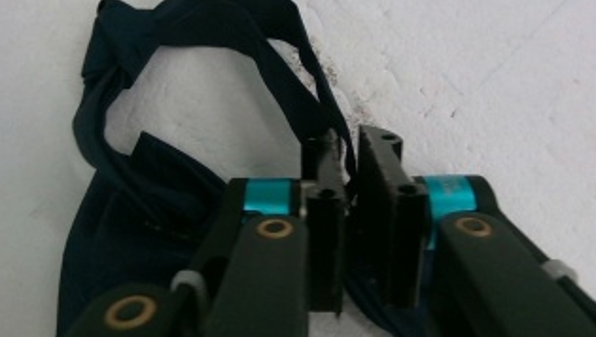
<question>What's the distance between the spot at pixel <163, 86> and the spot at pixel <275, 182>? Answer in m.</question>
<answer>0.06 meters</answer>
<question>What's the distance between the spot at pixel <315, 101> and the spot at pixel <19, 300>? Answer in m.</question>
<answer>0.09 meters</answer>
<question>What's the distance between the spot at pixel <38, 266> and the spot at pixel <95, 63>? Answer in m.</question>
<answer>0.05 meters</answer>
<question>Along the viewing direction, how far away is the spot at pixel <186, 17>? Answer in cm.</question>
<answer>10 centimeters</answer>
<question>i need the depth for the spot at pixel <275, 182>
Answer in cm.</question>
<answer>9 centimeters</answer>
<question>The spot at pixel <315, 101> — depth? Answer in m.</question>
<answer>0.11 meters</answer>
